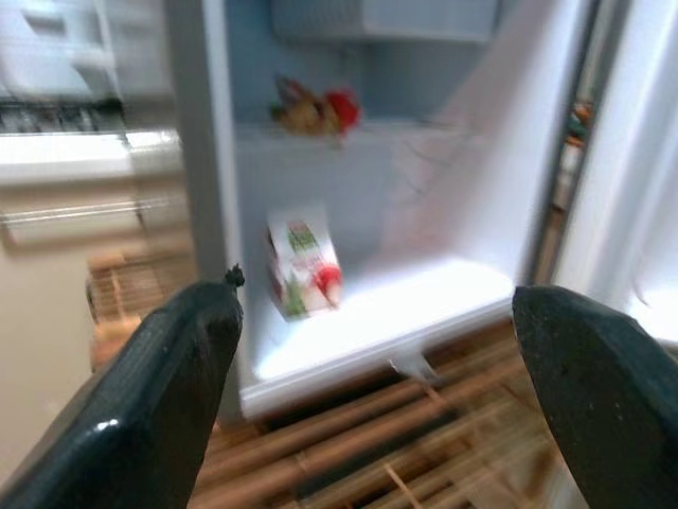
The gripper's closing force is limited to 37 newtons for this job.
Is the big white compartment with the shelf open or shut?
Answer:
Open
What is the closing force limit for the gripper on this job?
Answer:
The gripper's closing force is limited to 37 newtons.
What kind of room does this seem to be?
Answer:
A kitchen
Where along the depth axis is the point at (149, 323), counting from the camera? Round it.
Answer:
7 centimetres.
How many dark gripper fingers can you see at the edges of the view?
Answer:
Two
